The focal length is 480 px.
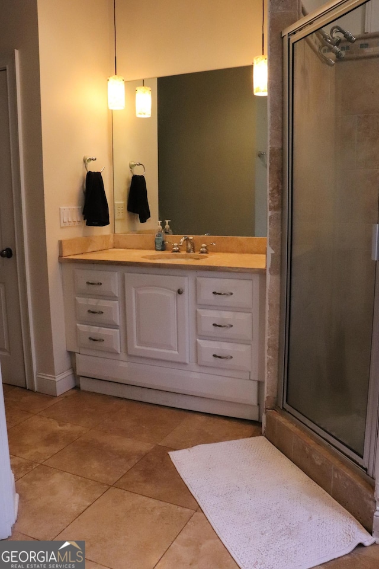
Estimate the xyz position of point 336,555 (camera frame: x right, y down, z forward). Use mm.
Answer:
(500, 921, 1638)

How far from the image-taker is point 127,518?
1.84 metres

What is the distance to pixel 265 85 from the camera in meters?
2.75

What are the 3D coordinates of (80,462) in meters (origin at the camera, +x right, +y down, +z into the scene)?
(-0.50, 0.83, 2.24)

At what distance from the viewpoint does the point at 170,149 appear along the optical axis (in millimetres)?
3172

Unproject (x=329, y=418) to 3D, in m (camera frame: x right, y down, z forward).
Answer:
(0.60, 0.57, 2.06)

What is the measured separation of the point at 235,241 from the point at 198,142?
68 centimetres

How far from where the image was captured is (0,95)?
2.81m

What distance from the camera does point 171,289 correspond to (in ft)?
8.76

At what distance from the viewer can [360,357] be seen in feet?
6.20

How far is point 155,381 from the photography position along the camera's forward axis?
2.82 m

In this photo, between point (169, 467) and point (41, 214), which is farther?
point (41, 214)

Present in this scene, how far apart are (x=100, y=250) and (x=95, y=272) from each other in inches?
17.5

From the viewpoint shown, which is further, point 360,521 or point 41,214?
point 41,214

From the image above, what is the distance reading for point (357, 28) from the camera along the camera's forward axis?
1.81 metres

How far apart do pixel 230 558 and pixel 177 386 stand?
3.87 ft

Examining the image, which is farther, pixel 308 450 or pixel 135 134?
pixel 135 134

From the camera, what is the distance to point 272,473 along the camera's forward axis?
211cm

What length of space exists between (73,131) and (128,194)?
0.58 meters

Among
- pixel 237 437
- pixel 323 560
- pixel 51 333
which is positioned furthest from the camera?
pixel 51 333

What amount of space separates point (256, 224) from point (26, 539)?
2022 mm

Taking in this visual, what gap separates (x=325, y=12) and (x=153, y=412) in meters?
2.13

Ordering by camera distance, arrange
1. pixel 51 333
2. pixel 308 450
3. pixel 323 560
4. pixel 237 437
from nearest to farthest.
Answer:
pixel 323 560 → pixel 308 450 → pixel 237 437 → pixel 51 333
